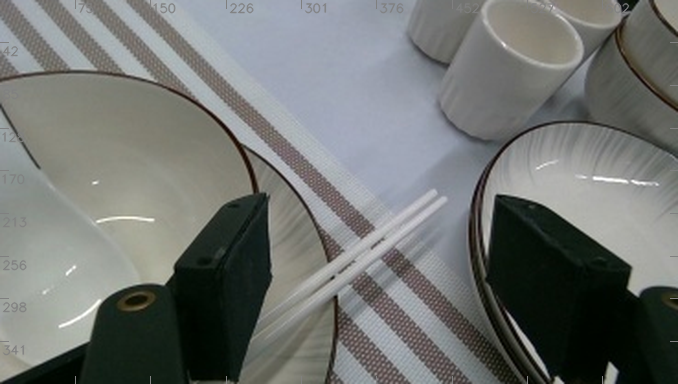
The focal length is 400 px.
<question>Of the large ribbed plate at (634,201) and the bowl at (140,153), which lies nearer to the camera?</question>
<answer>the bowl</answer>
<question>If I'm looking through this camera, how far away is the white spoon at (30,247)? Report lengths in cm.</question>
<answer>~13.7 cm</answer>
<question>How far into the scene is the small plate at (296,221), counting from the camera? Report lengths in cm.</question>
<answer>~18.1 cm</answer>
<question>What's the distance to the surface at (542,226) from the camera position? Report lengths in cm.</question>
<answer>~8.2 cm</answer>
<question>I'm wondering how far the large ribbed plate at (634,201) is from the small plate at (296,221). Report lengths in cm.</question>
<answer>~21.2 cm</answer>
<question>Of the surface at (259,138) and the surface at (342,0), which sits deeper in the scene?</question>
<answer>the surface at (342,0)</answer>
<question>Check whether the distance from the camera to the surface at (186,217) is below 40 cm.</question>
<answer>yes</answer>
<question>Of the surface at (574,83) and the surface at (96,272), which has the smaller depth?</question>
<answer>the surface at (96,272)</answer>
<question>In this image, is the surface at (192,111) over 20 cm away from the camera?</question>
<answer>no</answer>
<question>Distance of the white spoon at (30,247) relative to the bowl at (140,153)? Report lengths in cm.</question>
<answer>~5.3 cm</answer>
